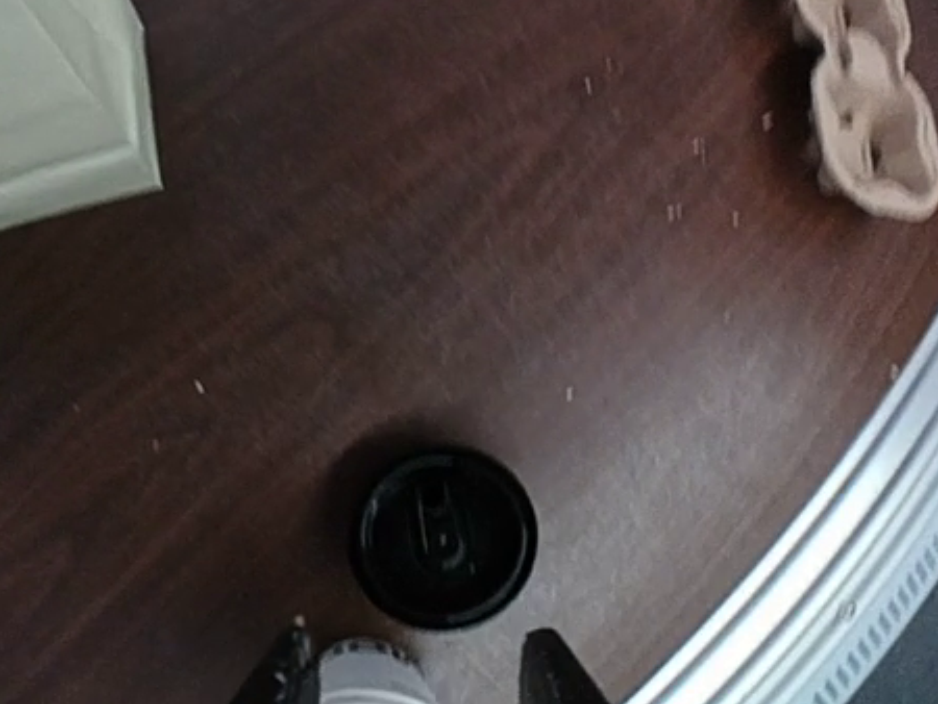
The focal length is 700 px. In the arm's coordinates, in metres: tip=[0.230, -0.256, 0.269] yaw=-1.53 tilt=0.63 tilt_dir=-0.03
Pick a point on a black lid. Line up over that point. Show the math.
Black lid: pixel (447, 525)
Spot straight below the gripper: (391, 507)
Offset right in the picture ≈ 0.027 m
Offset up in the picture ≈ -0.010 m
Picture right, in the arm's axes = (cos(yaw), sin(yaw)) = (cos(-1.53), sin(-1.53)) = (0.041, -0.999)
Picture up, in the arm's axes = (-sin(yaw), cos(yaw)) = (0.999, 0.041)
Move = offset right × picture right + offset up × picture up = 0.027 × (0.041, -0.999) + (-0.010) × (0.999, 0.041) = (-0.009, -0.027) m
Goal = tip + move = (0.230, -0.256) + (-0.009, -0.027) = (0.221, -0.283) m
Length of the move = √((-0.009)² + (-0.027)²) = 0.028 m
Lined up before the move (within 0.02 m)? 0.028 ≥ 0.02, so no
